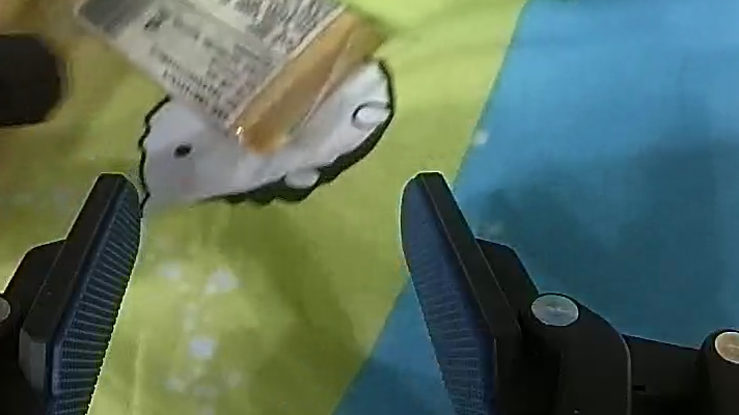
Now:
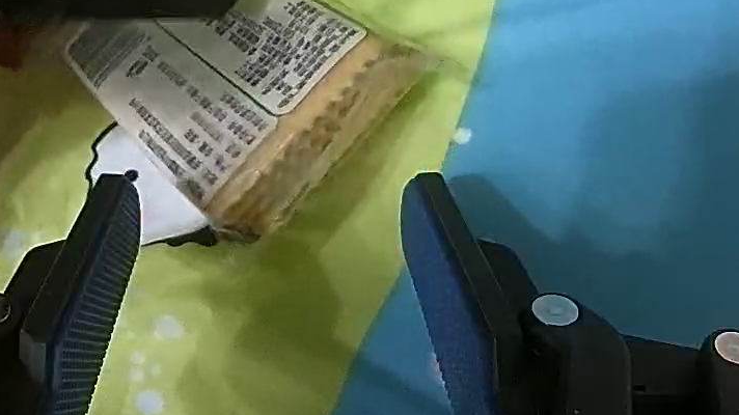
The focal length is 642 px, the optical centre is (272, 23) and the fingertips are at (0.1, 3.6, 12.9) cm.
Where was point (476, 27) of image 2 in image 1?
[491, 52]
